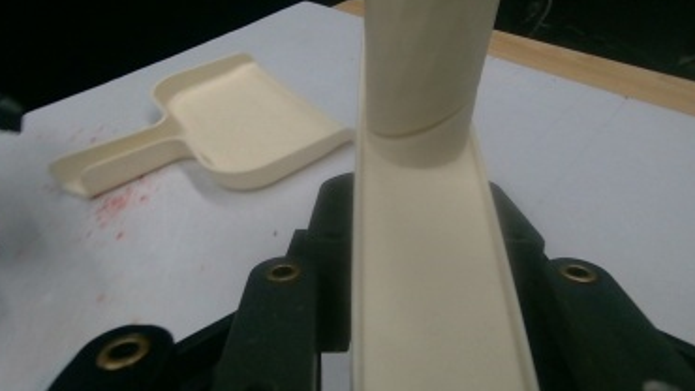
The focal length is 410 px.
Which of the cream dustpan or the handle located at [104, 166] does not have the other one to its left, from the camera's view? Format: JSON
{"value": "the handle"}
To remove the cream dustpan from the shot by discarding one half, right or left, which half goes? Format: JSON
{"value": "left"}
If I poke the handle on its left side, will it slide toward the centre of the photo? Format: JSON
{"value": "yes"}
